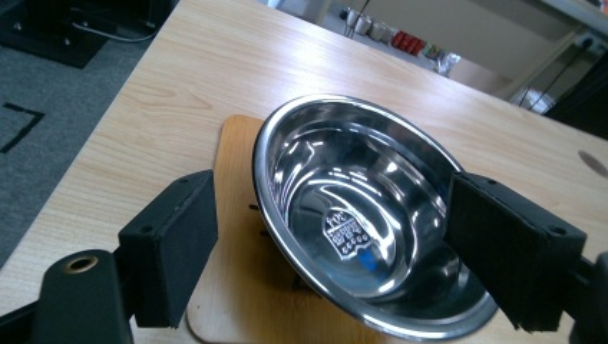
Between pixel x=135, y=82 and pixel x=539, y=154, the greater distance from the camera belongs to pixel x=539, y=154.
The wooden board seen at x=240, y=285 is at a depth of 145 mm.
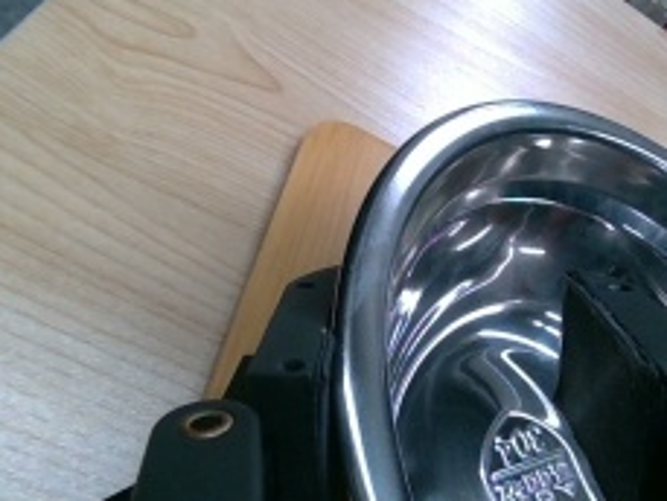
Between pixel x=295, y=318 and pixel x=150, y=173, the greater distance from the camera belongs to pixel x=150, y=173.
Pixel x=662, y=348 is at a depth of 74 mm.
